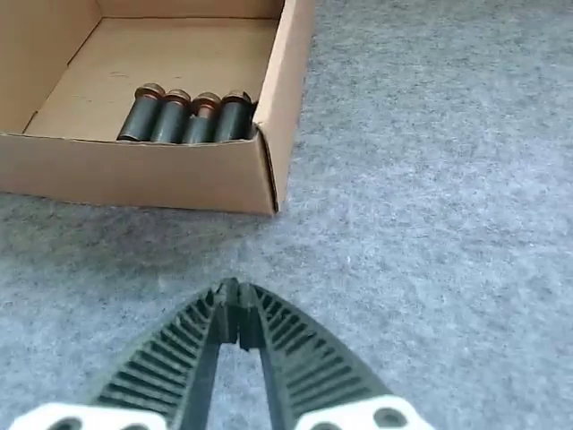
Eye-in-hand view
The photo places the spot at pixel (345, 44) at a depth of 28.2 centimeters.
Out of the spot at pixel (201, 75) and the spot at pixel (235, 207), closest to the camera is the spot at pixel (235, 207).
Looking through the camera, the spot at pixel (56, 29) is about 29.2 centimeters away.
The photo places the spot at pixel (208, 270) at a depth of 19.8 centimeters.
